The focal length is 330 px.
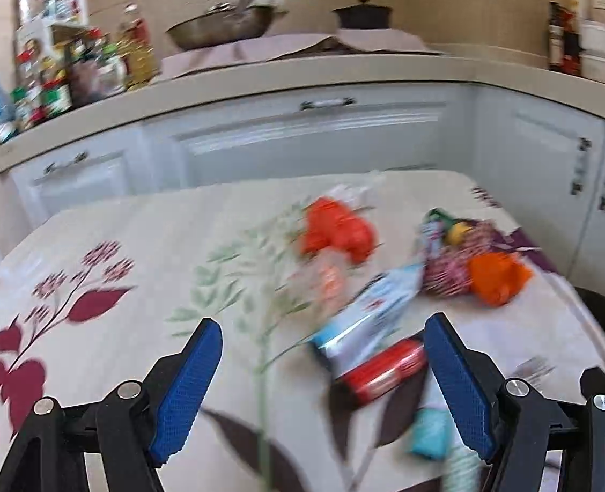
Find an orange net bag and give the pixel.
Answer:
[336,229]

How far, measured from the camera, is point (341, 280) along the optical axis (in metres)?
0.232

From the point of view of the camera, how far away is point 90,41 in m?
0.688

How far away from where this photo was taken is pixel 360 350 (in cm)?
19.8

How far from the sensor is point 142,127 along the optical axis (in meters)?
0.585

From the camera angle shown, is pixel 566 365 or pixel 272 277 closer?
pixel 566 365

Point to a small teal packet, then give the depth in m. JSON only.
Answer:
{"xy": [430, 433], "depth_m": 0.141}

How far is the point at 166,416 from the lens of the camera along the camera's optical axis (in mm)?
70

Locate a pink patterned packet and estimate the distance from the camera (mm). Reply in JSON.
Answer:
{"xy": [449, 270], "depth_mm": 230}

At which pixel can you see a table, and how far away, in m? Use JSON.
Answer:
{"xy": [113, 254], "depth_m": 0.360}

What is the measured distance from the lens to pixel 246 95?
0.604 metres

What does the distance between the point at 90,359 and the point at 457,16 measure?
1180mm

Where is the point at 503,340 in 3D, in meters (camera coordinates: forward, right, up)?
(0.196, 0.142, -0.069)

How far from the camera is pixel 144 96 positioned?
1.783ft

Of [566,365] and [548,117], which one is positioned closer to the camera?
[566,365]

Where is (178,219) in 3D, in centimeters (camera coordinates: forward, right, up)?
(41.4, -16.5, 3.4)

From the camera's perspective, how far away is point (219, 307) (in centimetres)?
26.3

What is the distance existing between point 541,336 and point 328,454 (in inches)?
6.79

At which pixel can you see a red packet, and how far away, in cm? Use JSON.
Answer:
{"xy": [384, 372], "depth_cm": 17.2}

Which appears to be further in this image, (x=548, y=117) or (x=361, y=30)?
(x=361, y=30)

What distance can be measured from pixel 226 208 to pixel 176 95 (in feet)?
1.034

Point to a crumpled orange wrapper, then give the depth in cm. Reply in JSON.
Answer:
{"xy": [497, 278], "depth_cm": 20.8}

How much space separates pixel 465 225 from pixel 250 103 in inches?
19.57
